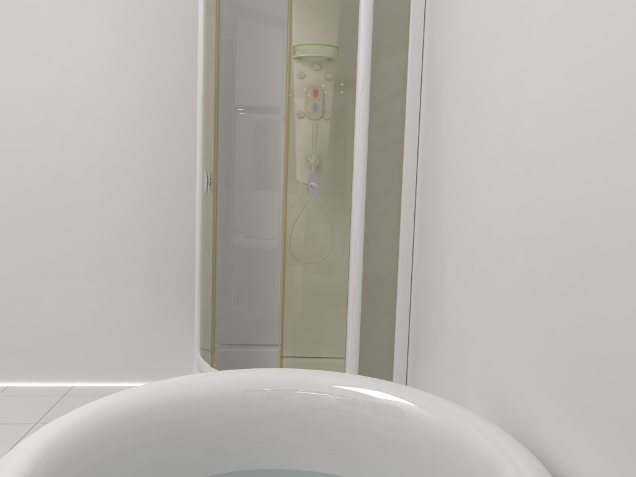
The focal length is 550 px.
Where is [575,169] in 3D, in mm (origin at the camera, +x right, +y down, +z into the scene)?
(477, -127, 1020)

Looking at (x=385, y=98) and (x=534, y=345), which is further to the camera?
(x=385, y=98)

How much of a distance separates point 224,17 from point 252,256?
1.25 metres

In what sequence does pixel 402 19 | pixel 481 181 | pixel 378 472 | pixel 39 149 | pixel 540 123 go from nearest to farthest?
pixel 540 123
pixel 378 472
pixel 481 181
pixel 402 19
pixel 39 149

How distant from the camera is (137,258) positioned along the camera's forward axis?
2940 mm

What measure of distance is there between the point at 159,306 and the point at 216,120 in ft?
3.82

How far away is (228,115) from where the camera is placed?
288 cm

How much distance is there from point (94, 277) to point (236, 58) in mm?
1376

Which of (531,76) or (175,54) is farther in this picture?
(175,54)

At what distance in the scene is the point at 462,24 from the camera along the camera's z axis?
1660 mm

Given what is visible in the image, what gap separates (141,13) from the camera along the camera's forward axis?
2820mm

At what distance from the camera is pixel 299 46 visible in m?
2.05

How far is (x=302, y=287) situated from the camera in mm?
2126

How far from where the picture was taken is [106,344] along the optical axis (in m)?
2.97

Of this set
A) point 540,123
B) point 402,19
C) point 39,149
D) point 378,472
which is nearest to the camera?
point 540,123

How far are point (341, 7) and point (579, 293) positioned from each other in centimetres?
145

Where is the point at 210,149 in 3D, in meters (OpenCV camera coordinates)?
(-0.46, -0.38, 2.39)

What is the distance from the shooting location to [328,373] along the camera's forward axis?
4.53 ft

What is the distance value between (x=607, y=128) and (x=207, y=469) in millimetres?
1099

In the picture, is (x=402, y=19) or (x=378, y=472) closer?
(x=378, y=472)

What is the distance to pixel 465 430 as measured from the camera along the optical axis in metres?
1.11

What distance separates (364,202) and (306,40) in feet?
2.10

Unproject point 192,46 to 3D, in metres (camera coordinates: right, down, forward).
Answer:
(-0.65, -1.00, 2.86)
